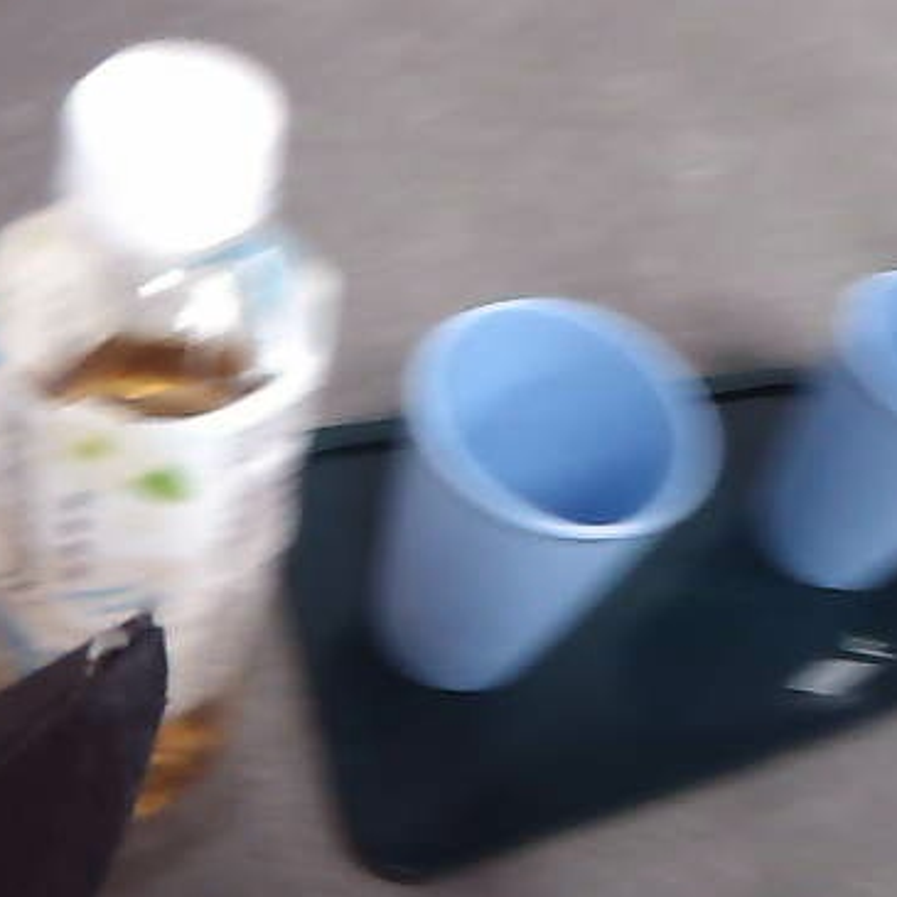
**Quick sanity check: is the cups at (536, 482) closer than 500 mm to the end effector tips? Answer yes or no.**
Yes.

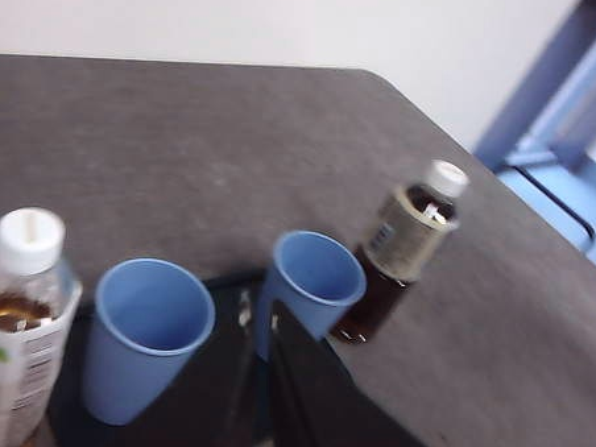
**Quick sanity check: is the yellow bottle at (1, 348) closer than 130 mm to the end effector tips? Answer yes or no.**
No.

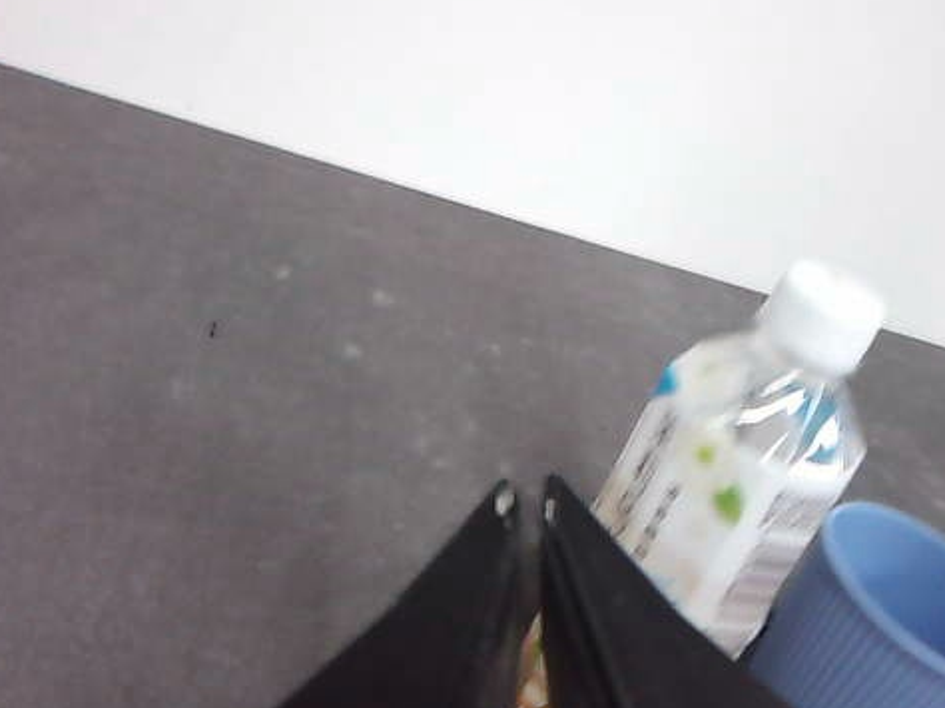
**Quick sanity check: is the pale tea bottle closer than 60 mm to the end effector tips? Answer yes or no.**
No.

